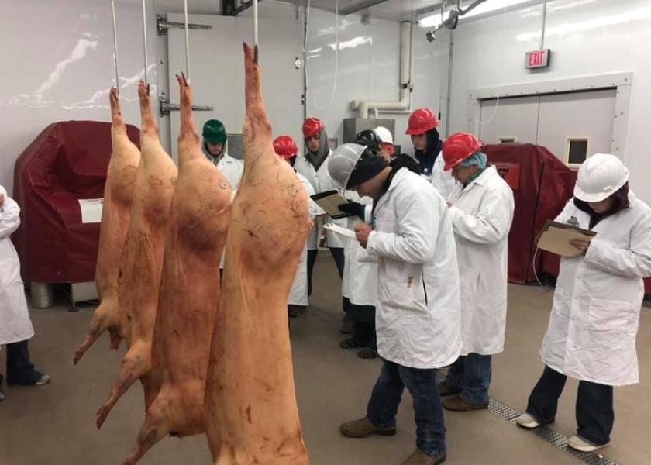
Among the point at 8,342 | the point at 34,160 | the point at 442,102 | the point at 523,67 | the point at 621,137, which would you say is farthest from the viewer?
the point at 442,102

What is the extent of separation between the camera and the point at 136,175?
4.10 ft

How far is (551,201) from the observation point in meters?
4.84

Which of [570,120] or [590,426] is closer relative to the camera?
[590,426]

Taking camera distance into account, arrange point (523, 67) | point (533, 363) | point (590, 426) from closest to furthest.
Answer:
point (590, 426)
point (533, 363)
point (523, 67)

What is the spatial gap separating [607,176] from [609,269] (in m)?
0.36

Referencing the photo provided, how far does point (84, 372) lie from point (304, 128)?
226 cm

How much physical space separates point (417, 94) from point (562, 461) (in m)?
5.10

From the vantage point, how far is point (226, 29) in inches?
197

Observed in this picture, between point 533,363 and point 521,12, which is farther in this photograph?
point 521,12

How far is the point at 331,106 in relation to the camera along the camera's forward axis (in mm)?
5973

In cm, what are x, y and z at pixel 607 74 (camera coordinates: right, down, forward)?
(264, -148, 486)

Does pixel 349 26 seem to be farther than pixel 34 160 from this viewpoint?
Yes

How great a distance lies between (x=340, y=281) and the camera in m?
5.09

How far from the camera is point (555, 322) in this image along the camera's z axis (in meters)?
2.27

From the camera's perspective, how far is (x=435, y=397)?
6.63 ft

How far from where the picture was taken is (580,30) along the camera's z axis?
509 cm

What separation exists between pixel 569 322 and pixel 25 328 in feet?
8.67

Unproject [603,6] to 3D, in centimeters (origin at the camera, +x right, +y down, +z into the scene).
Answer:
(261, -212, 488)

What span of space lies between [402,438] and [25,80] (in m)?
4.10

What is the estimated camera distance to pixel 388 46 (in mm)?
6266

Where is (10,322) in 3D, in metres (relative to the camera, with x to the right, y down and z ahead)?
(-1.61, 0.46, 2.65)

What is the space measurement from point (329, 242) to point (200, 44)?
7.91ft
